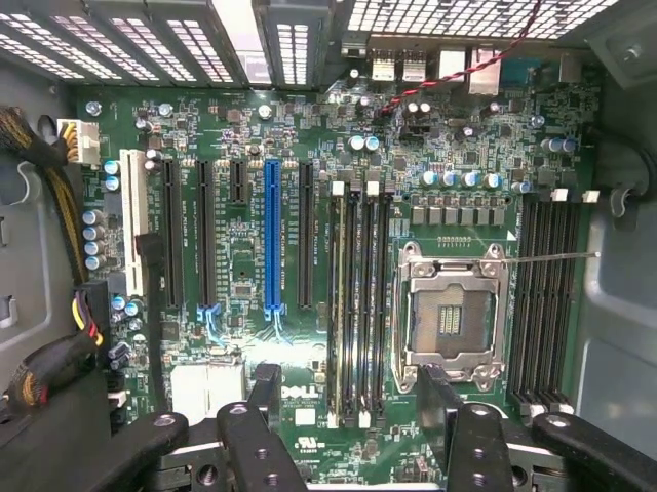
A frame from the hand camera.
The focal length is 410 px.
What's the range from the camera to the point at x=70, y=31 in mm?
159 millimetres

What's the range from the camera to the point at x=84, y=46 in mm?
176 millimetres

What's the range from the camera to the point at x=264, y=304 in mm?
263 millimetres

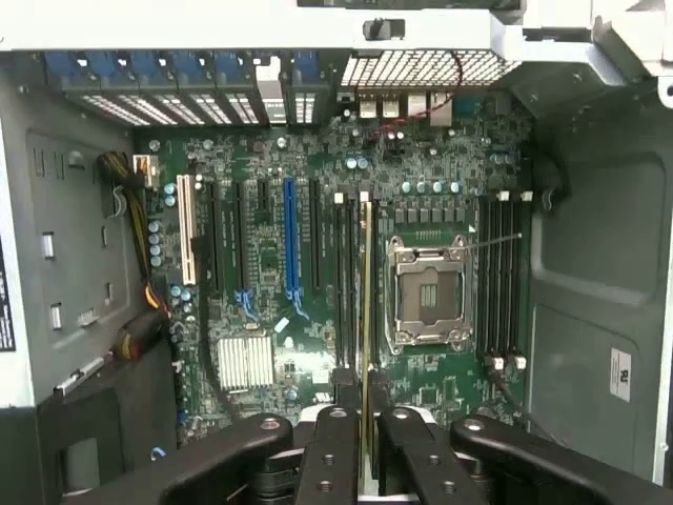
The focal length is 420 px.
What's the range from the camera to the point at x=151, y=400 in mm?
286 millimetres

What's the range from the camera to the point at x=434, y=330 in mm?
364 millimetres

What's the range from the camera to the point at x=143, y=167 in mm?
306 millimetres

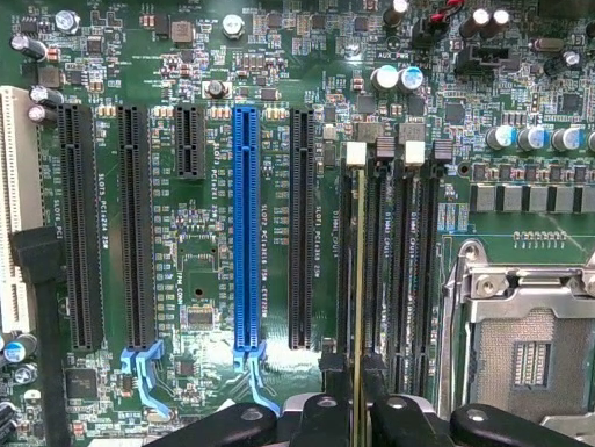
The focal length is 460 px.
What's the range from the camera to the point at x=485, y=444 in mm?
93 millimetres

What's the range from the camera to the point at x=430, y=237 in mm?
175 millimetres

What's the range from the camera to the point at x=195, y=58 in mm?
172 millimetres

